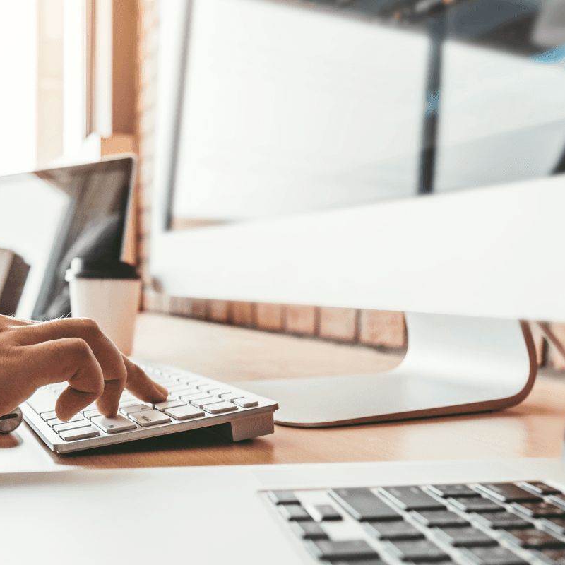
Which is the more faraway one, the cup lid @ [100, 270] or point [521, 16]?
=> the cup lid @ [100, 270]
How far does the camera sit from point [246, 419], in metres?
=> 0.406m
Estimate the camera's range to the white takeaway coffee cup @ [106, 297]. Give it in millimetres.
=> 699mm
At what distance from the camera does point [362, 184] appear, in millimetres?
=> 470mm
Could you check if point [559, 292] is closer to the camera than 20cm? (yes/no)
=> no
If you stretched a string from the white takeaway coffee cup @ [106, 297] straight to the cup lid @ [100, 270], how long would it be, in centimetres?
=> 2.7cm
